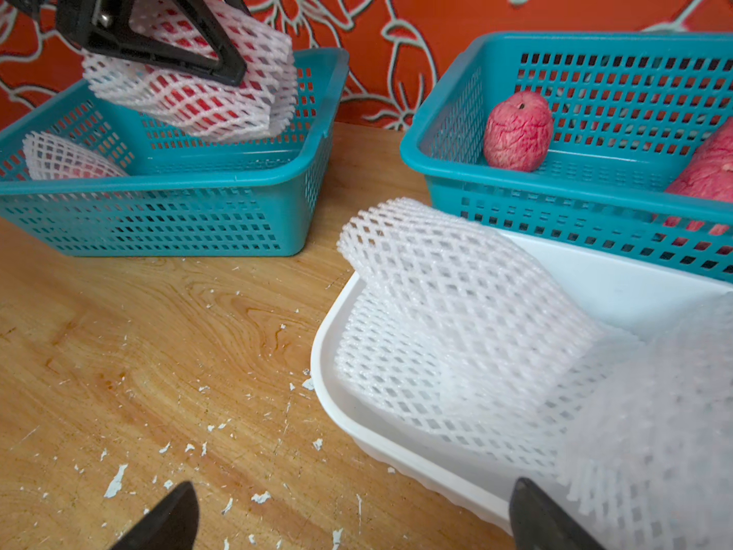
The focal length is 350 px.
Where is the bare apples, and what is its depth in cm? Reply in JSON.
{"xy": [517, 134], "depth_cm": 34.7}
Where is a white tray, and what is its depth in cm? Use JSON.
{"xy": [620, 289], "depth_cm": 21.9}
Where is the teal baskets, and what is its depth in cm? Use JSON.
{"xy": [192, 219], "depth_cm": 30.7}
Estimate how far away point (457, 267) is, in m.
0.178
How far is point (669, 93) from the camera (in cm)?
33.2
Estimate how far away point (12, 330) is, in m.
0.331
